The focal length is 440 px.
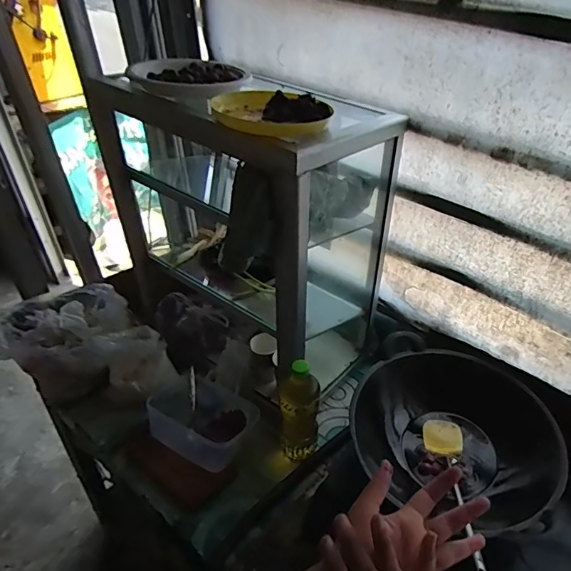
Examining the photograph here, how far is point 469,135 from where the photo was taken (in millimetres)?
698

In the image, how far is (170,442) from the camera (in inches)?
34.81

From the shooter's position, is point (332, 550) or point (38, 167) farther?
point (38, 167)

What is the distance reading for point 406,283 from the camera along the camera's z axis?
3.061 ft

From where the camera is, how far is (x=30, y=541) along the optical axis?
1.429 meters

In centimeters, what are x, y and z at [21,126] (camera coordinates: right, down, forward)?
(-110.0, -66.5, 211.5)

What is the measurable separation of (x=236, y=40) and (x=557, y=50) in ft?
2.114

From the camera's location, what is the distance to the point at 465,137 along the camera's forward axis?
2.316 ft

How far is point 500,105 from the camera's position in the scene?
64.8 cm

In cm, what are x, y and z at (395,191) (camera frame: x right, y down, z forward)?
(22.0, -18.0, 84.7)

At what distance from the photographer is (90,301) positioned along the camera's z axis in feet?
3.433

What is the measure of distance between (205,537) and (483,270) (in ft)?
2.260

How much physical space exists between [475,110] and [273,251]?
39.0 centimetres

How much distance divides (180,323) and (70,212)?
1.664m

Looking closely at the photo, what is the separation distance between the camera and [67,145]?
2.385m

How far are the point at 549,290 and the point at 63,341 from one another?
37.04 inches

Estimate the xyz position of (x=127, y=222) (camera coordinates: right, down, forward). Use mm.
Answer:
(-346, -137, 1070)

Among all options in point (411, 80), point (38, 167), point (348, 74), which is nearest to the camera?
point (411, 80)

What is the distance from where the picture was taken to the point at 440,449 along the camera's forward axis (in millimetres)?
737

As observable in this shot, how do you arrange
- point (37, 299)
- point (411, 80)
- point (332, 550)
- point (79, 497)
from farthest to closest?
point (79, 497)
point (37, 299)
point (411, 80)
point (332, 550)

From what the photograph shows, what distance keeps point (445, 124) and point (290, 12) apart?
1.198 ft

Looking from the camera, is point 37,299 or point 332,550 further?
point 37,299

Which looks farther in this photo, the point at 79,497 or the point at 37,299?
the point at 79,497
